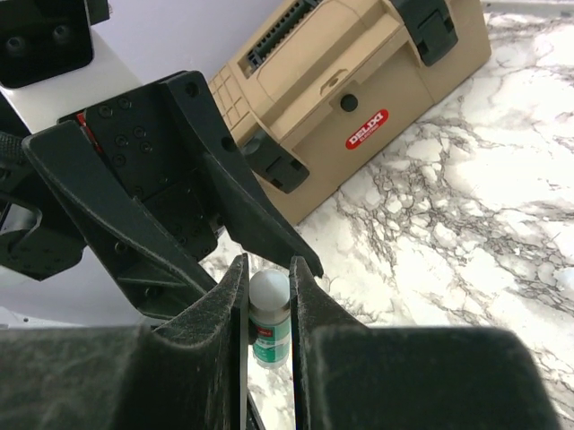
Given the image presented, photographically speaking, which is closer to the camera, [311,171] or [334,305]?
[334,305]

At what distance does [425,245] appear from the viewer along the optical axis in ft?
1.528

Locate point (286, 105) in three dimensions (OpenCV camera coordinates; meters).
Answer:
(-0.004, -0.148, 0.462)

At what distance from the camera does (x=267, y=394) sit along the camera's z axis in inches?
20.48

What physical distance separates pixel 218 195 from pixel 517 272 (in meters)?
0.355

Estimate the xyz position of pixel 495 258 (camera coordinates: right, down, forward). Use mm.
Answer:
(238, 47, 403)

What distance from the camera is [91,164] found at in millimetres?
148

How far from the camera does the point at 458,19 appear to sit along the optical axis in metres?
0.442

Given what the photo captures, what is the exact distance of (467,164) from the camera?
0.478 meters

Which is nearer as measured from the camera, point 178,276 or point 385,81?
point 178,276

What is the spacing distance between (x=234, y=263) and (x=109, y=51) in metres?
0.126

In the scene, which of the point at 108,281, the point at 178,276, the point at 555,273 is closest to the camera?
the point at 178,276

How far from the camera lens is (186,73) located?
0.175 metres

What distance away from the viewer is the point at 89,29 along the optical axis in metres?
0.156

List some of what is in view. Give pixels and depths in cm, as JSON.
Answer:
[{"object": "glue stick", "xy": [269, 300], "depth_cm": 13.0}]

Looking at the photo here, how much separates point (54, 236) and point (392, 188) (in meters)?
0.442

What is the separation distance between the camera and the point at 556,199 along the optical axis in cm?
39.0
